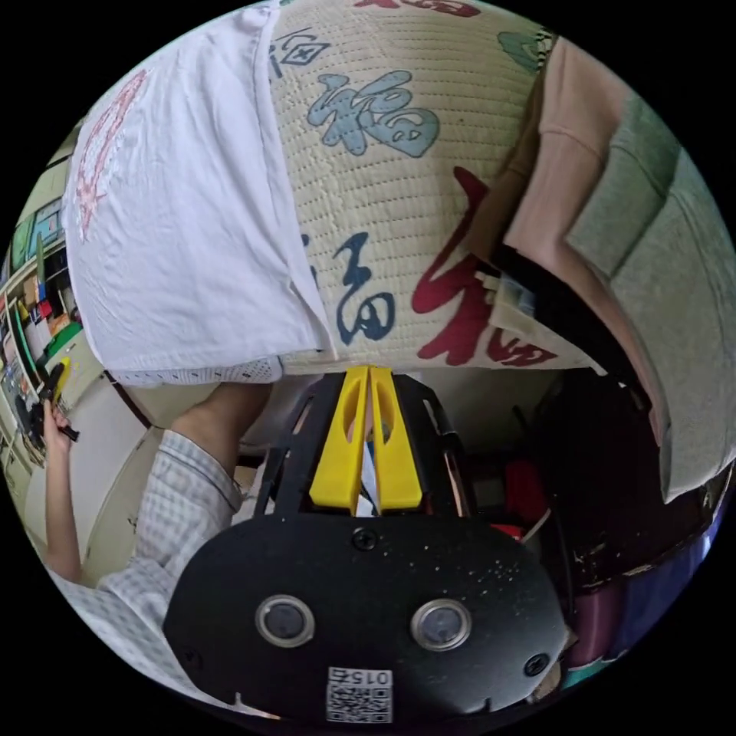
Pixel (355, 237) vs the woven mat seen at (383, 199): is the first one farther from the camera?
Yes.
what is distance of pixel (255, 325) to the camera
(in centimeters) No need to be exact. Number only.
26
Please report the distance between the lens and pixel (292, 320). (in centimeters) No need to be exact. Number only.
25
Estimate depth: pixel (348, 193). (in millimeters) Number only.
160
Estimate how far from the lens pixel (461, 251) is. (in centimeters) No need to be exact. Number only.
18
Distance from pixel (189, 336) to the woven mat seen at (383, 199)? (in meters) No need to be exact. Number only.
0.35
